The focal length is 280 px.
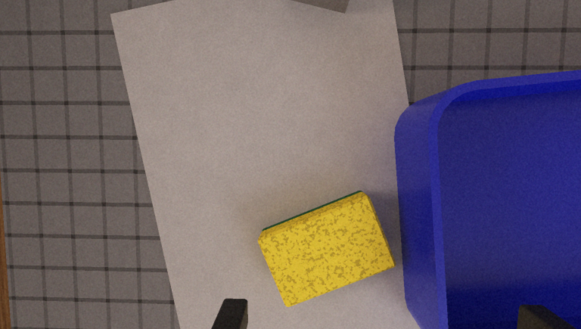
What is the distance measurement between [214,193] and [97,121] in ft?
0.360

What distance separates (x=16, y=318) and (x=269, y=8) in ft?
1.092

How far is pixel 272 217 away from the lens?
22.4 centimetres

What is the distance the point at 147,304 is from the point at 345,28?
0.897ft

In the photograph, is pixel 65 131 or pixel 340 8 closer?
pixel 340 8

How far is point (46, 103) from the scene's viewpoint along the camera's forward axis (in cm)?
22.6

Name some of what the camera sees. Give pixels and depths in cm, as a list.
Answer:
- sponge (326, 248): 19.9 cm

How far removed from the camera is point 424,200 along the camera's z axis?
6.72 inches

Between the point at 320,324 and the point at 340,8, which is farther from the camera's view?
the point at 320,324

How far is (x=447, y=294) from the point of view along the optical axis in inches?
8.67

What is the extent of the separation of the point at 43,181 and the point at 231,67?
18.0 cm

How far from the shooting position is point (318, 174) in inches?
8.68

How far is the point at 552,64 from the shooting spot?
0.690 feet

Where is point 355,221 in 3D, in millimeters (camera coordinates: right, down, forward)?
(45, 40, 197)

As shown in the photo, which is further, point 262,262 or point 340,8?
point 262,262

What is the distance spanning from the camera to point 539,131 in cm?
20.9

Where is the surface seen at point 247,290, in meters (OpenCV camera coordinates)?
(-0.035, 0.103, 0.229)

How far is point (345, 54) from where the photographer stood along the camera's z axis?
214mm
